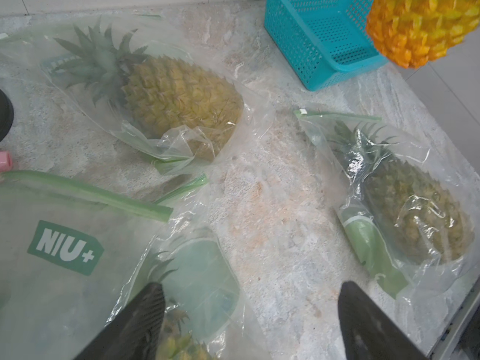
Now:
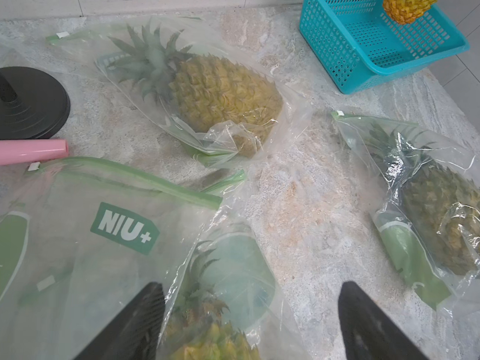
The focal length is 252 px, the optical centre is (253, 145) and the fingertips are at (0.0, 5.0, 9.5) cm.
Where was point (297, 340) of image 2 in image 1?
[258, 343]
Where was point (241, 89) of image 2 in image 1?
[197, 92]
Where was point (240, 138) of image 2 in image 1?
[197, 143]
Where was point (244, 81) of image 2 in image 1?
[201, 83]
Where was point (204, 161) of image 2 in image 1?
[160, 168]
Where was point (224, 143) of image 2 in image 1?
[179, 149]
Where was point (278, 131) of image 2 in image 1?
[239, 132]
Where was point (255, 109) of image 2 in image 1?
[212, 112]
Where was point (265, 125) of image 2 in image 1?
[223, 128]
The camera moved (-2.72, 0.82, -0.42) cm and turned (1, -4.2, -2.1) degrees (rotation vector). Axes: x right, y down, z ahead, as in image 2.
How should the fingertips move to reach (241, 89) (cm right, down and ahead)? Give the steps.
Same point in image 1: (197, 92)
Lens distortion: small
Without the rotation = (197, 92) rotated by (-1, 4.2, 2.1) degrees = (218, 96)
Disparity in x = 218 - 241 = -23 px
Pixels from centre = 218 - 253 = -35 px
Depth = (focal length × move right - pixels from centre × move ahead) / disparity = (252 × (-2.72) - (-35) × (-0.42)) / (-23) = (-685.44 - 14.7) / (-23) = -700.14 / (-23) = 30.4 cm
Right of the camera ≈ -1.5 cm
Down from the camera ≈ -6.4 cm
Offset = (right, down, depth) - fingertips = (-1.5, -6.4, 30.4) - (0.0, 5.0, 9.5) = (-1.5, -11.4, 20.9) cm
Between the fingers? no
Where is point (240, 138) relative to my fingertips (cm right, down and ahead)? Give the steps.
Same point in image 1: (197, 143)
Lens distortion: small
Without the rotation = (197, 143) rotated by (-1, 4.2, 2.1) degrees = (216, 146)
Disparity in x = 216 - 240 = -24 px
Pixels from centre = 216 - 253 = -37 px
Depth = (focal length × move right - pixels from centre × move ahead) / disparity = (252 × (-2.72) - (-37) × (-0.42)) / (-24) = (-685.44 - 15.54) / (-24) = -700.98 / (-24) = 29.2 cm
Right of the camera = (x - centre x) × depth / focal length = (240 - 253) × 29.2 / 252 = -1.5 cm
Down from the camera = (y - centre y) × depth / focal length = (138 - 145) × 29.2 / 252 = -0.8 cm
Offset = (right, down, depth) - fingertips = (-1.5, -0.8, 29.2) - (0.0, 5.0, 9.5) = (-1.5, -5.8, 19.7) cm
Between the fingers? no
